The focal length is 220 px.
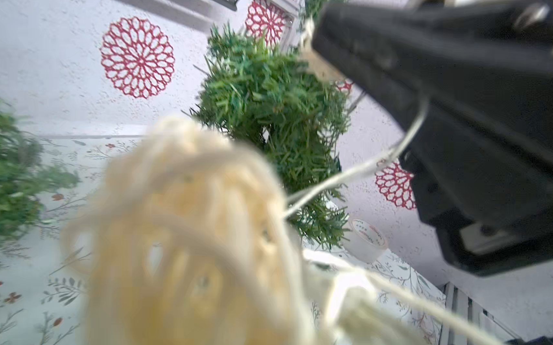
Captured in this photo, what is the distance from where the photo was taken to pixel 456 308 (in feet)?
1.663

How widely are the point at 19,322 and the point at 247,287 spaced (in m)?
0.291

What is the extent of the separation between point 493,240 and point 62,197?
461 mm

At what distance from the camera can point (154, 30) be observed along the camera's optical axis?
18.45 inches

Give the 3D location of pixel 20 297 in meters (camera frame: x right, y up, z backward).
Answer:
(-0.271, -0.125, -0.196)

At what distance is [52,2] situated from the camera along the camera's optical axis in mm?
343

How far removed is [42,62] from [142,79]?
0.178 metres

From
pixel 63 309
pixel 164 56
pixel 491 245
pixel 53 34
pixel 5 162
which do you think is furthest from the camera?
pixel 164 56

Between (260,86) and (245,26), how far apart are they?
0.574m

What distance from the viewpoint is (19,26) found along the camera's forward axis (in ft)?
1.077

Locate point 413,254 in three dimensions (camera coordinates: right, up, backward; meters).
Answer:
(0.368, -0.210, -0.634)

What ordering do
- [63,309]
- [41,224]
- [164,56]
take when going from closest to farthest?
[63,309]
[41,224]
[164,56]

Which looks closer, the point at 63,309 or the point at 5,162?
the point at 5,162

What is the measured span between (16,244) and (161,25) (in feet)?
1.540

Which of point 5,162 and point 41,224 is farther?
point 41,224

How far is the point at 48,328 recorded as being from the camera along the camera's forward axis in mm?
189

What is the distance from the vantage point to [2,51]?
32.9cm

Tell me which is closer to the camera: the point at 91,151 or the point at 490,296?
the point at 91,151

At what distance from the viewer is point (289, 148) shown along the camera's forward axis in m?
0.177

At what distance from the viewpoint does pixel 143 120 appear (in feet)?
1.816

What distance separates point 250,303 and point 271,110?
12.6cm

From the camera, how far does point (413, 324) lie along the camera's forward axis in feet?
1.365

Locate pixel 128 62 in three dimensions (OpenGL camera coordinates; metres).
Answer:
(-0.338, 0.236, -0.466)
